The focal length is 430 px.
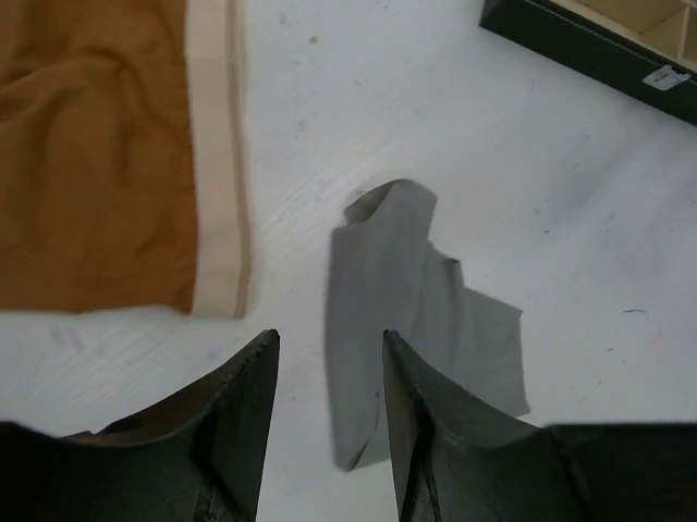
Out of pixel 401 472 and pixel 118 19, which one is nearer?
pixel 401 472

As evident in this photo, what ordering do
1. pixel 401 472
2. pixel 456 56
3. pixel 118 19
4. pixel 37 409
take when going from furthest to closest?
pixel 456 56 → pixel 118 19 → pixel 37 409 → pixel 401 472

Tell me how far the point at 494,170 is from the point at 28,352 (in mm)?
366

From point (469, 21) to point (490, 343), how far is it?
279 millimetres

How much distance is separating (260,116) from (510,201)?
21.6 cm

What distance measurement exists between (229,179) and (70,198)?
0.335 feet

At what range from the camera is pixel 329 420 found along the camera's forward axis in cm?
30.8

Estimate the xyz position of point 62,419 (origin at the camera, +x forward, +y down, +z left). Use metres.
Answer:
(0.266, 0.098, 0.186)

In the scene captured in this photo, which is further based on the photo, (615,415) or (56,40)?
(615,415)

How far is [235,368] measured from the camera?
0.345 ft

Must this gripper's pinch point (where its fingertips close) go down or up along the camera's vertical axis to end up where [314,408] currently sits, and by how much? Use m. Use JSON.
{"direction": "down", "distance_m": 0.080}

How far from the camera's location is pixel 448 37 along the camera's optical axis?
14.25 inches

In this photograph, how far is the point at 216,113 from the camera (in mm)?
306

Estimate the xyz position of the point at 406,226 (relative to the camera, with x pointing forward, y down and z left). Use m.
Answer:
(0.337, -0.030, -0.040)

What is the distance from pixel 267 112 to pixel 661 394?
42.2cm

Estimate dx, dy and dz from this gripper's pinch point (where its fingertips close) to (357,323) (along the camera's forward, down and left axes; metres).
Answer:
(0.172, 0.020, -0.010)

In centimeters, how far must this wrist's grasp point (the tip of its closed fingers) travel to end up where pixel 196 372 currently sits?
18.0

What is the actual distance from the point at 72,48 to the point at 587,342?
1.482 ft

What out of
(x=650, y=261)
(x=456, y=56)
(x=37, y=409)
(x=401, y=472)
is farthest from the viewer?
(x=650, y=261)

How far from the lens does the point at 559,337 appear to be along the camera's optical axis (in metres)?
0.362

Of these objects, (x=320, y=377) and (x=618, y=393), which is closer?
(x=320, y=377)

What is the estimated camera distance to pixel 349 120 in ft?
1.093

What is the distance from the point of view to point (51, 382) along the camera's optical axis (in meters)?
0.267

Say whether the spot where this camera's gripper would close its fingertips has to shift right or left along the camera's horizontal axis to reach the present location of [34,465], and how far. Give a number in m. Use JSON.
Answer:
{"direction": "left", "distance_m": 0.020}

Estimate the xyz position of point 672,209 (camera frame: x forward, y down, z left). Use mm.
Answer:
(406, -54, -307)

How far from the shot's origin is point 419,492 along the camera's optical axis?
7.6 cm

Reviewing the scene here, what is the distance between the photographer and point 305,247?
0.316 m
